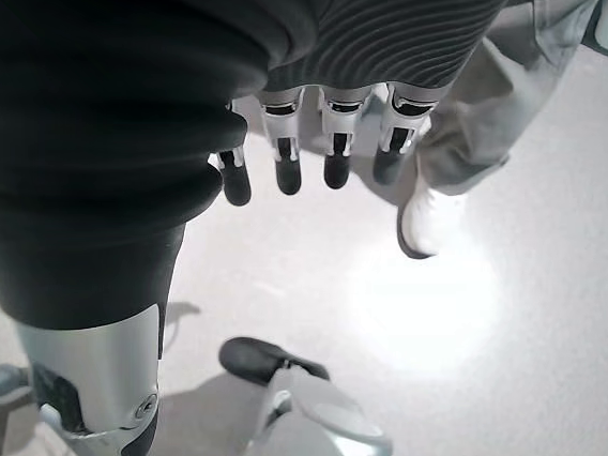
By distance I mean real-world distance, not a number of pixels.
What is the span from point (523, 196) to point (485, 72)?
0.292m

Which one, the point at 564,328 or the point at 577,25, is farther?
the point at 564,328

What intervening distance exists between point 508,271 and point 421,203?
0.187m

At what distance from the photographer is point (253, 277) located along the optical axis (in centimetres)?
56.2

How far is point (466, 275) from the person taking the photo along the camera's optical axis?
54.0cm

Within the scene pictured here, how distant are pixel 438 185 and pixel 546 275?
242 millimetres

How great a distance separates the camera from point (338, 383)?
20.21 inches

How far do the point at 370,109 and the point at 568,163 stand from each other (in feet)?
1.198

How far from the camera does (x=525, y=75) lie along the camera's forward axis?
0.358m

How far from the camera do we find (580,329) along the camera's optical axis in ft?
1.687

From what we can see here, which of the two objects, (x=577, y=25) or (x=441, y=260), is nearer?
(x=577, y=25)

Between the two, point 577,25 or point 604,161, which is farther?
point 604,161

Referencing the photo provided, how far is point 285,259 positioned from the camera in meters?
0.566

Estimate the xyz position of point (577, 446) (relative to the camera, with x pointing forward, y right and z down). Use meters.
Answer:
(0.478, 0.416, 0.334)

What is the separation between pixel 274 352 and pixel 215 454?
0.178 meters

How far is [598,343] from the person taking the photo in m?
0.509

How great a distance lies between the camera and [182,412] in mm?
521

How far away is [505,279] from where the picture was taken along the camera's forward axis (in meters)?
0.536

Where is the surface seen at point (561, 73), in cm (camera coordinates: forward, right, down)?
(37.3, 29.5, -17.7)

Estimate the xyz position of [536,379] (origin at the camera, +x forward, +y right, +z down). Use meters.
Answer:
(0.501, 0.365, 0.238)

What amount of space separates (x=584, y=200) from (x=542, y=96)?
30.3 centimetres
